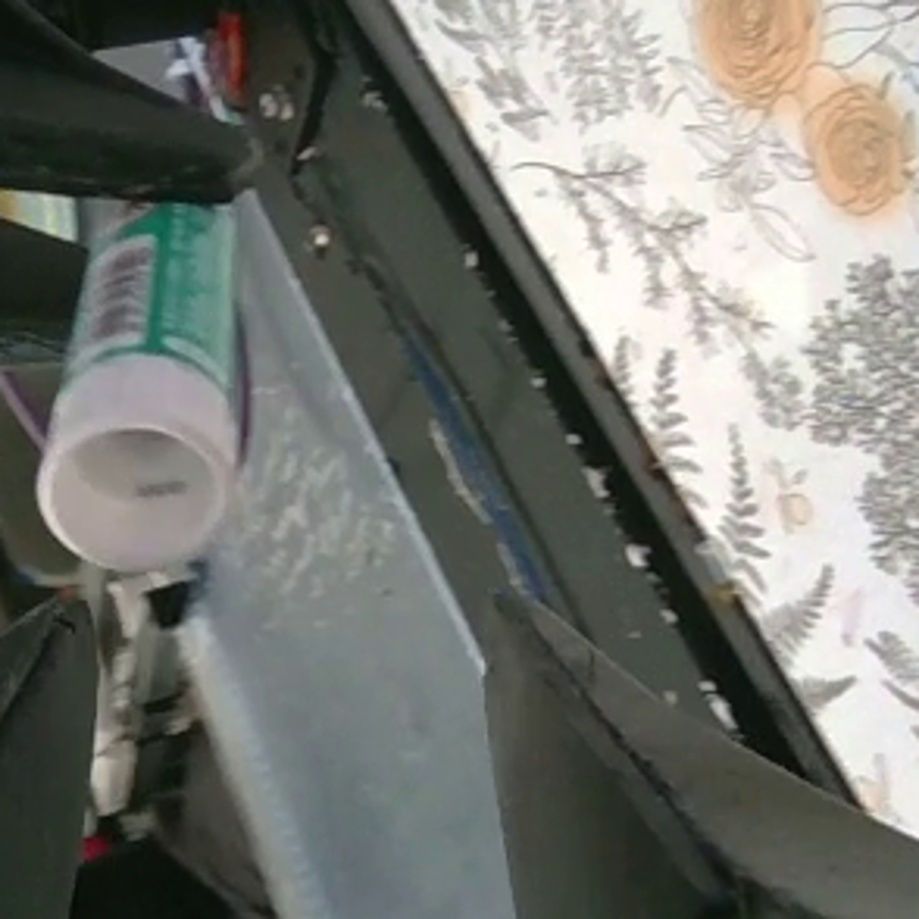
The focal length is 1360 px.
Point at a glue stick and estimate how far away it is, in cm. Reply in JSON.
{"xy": [142, 436], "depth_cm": 13.4}
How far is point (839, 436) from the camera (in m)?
0.312
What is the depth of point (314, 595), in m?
0.670
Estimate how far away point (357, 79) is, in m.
0.489
